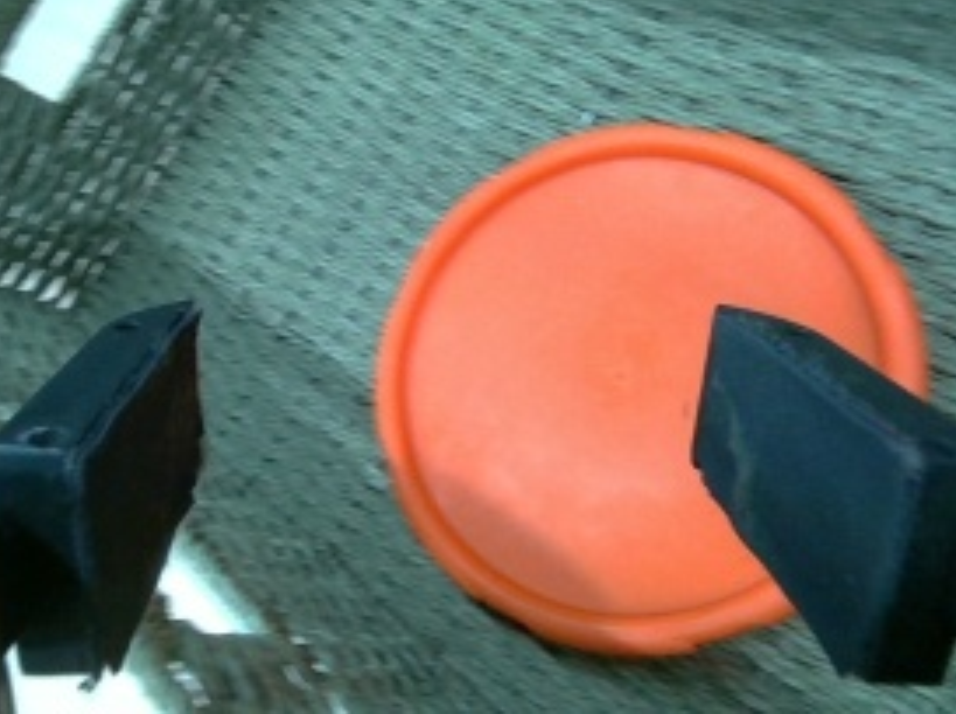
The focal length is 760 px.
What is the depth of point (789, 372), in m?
0.08
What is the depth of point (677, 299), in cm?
21.4
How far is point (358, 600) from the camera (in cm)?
22.4
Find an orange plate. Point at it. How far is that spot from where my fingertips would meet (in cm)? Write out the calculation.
Where the fingertips would meet: pixel (434, 338), depth: about 11.2 cm
Orange plate: pixel (656, 222), depth: about 22.2 cm
Ahead = object depth - fingertip depth = 22.2 - 11.2 = 11.0 cm
Right of the fingertips: about 7.4 cm
Down from the fingertips: about -2.7 cm
Distance = sqrt(ahead^2 + right^2 + down^2) = sqrt(11.0^2 + 7.4^2 + (-2.7)^2) = 13.5 cm
